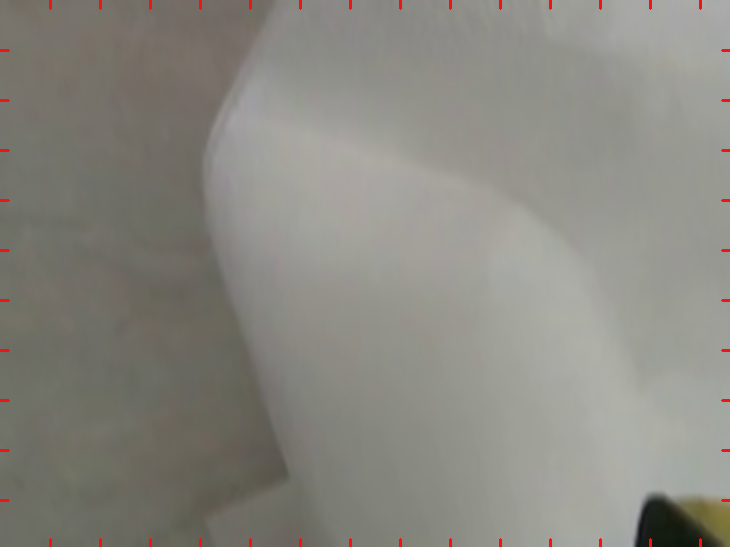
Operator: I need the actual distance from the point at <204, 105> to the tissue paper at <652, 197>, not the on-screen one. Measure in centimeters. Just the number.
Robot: 45.2
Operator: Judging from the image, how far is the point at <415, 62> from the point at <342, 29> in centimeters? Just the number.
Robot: 1.2
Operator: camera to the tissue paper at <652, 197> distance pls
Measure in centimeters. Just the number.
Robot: 14.8
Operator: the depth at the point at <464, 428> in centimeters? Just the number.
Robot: 15.5
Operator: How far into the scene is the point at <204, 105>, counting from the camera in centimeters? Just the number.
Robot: 57.1
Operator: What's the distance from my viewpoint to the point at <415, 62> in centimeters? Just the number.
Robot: 14.2
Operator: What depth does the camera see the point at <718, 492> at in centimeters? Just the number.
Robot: 17.0
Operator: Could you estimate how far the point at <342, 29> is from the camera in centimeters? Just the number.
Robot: 14.2
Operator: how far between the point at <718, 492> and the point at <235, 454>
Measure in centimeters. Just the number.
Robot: 31.8
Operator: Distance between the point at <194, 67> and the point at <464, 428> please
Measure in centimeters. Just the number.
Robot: 47.1
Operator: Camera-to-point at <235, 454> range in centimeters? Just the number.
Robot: 46.2
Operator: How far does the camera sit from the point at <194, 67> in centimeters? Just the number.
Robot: 58.7
